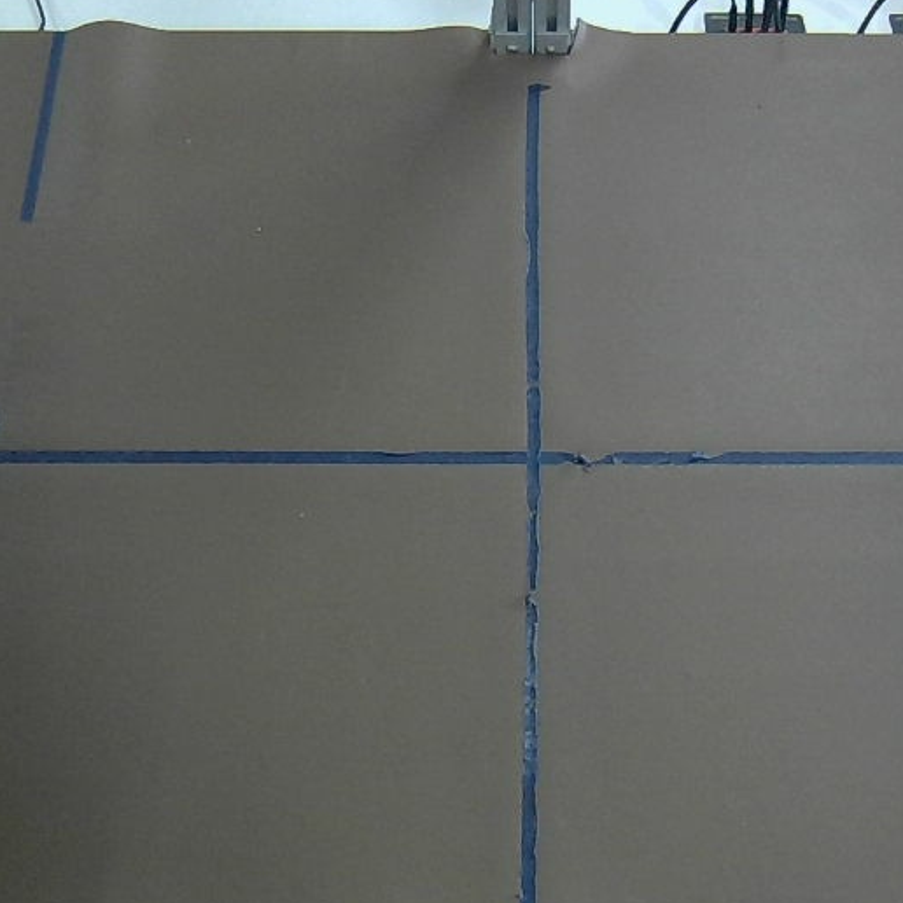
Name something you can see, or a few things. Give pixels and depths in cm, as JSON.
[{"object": "aluminium frame post", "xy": [529, 14], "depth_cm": 99.1}]
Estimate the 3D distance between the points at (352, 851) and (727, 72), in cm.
70.5
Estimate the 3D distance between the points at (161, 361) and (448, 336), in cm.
21.8
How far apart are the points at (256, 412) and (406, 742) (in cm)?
28.0
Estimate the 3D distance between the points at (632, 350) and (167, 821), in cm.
47.6
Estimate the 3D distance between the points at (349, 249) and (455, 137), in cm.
13.4
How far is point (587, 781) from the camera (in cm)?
81.8
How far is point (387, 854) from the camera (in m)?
0.794
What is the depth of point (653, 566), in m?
0.869
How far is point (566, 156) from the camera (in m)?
0.991
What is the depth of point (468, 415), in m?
0.908
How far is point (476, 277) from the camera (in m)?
0.953
